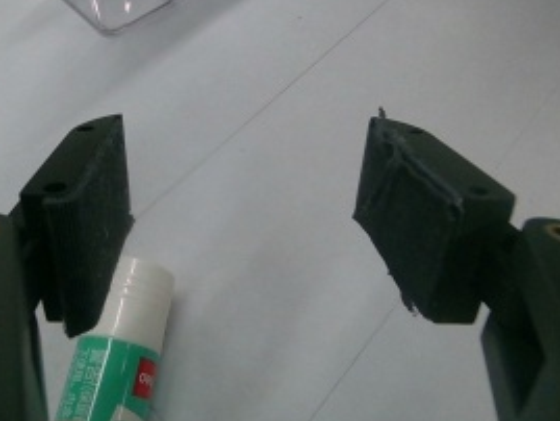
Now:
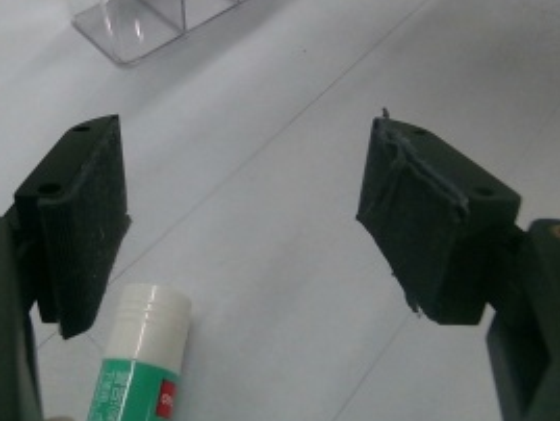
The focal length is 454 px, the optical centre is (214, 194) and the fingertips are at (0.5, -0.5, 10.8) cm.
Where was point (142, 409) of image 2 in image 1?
[119, 389]
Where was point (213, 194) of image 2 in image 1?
[200, 166]
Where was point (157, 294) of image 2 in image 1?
[137, 268]
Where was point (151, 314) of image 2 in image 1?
[131, 289]
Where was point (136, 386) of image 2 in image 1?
[112, 365]
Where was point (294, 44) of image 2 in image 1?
[288, 11]
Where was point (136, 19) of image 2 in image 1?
out of view
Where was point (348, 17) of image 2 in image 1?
out of view
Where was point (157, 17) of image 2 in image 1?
out of view
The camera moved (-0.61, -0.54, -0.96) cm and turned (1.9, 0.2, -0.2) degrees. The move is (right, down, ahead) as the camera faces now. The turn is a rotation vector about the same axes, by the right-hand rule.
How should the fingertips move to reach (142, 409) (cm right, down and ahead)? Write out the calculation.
Match in image 1: (119, 389)
Lens distortion: small
Without the rotation = (119, 389) rotated by (-1.9, -0.2, 0.2) degrees = (115, 407)
Parallax in x = 115 - 142 = -27 px
Pixels from centre = 115 - 214 = -99 px
Depth = (focal length × move right - pixels from centre × move ahead) / parallax = (454 × (-0.61) - (-99) × (-0.96)) / (-27) = (-276.94 - 95.04) / (-27) = -371.98 / (-27) = 13.8 cm
Right of the camera = (x - centre x) × depth / focal length = (142 - 214) × 13.8 / 454 = -2.2 cm
Down from the camera = (y - centre y) × depth / focal length = (409 - 194) × 13.8 / 454 = 6.5 cm
From the fingertips = (right, down, depth) - fingertips = (-2.2, 6.5, 13.8) - (0.5, -0.5, 10.8) = (-2.7, 7.0, 3.0) cm
Between the fingers? no
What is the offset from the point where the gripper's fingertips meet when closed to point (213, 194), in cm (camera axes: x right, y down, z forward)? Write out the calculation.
Match in image 1: (200, 166)
Lens distortion: small
Without the rotation = (200, 166) rotated by (-1.9, -0.2, 0.2) degrees = (199, 181)
Parallax in x = 199 - 213 = -14 px
Pixels from centre = 199 - 214 = -15 px
Depth = (focal length × move right - pixels from centre × move ahead) / parallax = (454 × (-0.61) - (-15) × (-0.96)) / (-14) = (-276.94 - 14.4) / (-14) = -291.34 / (-14) = 20.8 cm
Right of the camera = (x - centre x) × depth / focal length = (213 - 214) × 20.8 / 454 = 0.0 cm
Down from the camera = (y - centre y) × depth / focal length = (194 - 194) × 20.8 / 454 = 0.0 cm
From the fingertips = (right, down, depth) - fingertips = (0.0, 0.0, 20.8) - (0.5, -0.5, 10.8) = (-0.5, 0.5, 10.0) cm
Between the fingers? no
